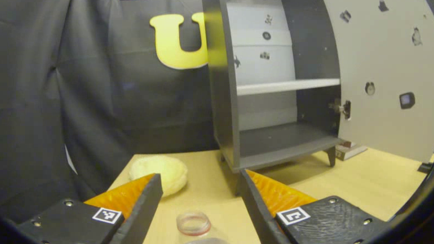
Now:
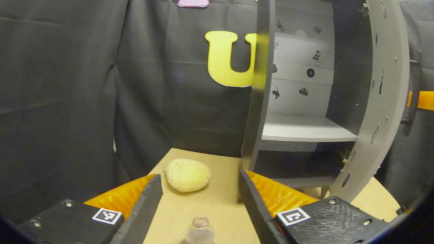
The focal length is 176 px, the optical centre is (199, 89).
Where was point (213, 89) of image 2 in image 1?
[166, 75]
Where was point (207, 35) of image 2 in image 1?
[152, 21]
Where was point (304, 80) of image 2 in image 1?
[262, 44]
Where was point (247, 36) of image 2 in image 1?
[194, 16]
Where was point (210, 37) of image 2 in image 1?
[155, 22]
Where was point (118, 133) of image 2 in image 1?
[69, 144]
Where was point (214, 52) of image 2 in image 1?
[161, 36]
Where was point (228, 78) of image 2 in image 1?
[180, 60]
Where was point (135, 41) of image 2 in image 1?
[76, 38]
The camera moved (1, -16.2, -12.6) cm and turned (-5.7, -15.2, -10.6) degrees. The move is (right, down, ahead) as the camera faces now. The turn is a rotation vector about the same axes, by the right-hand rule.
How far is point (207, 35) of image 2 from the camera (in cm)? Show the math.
Same point in image 1: (152, 21)
Lens distortion: too large to triangulate
Depth by eye ~ 92.8 cm
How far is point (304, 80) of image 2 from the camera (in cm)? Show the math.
Same point in image 1: (262, 44)
Lens distortion: too large to triangulate
Depth by eye ~ 71.3 cm
